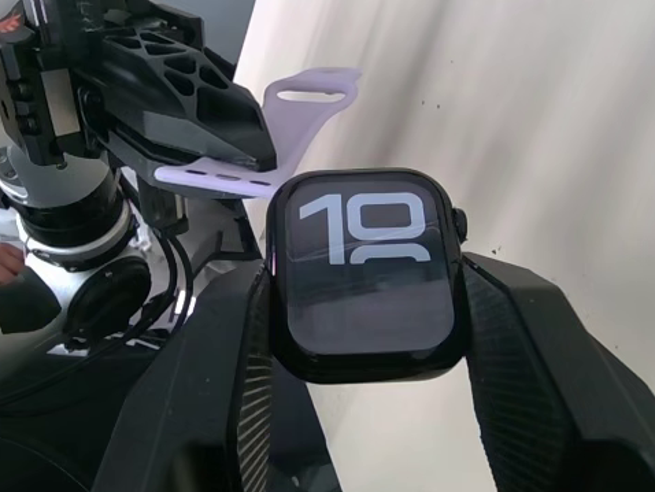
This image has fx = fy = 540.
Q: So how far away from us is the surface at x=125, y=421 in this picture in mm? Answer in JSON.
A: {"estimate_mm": 63}
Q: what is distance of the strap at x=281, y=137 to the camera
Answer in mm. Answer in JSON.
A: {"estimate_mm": 127}
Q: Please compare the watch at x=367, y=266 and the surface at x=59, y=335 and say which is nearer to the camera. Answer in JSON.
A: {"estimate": "watch at x=367, y=266"}
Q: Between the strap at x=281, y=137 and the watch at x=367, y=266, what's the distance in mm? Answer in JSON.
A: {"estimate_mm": 47}
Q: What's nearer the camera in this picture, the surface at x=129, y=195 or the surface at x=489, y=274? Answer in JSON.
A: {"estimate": "surface at x=489, y=274"}
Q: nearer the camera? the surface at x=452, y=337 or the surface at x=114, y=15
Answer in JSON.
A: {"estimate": "surface at x=452, y=337"}
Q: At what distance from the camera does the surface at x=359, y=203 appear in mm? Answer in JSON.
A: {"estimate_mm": 102}
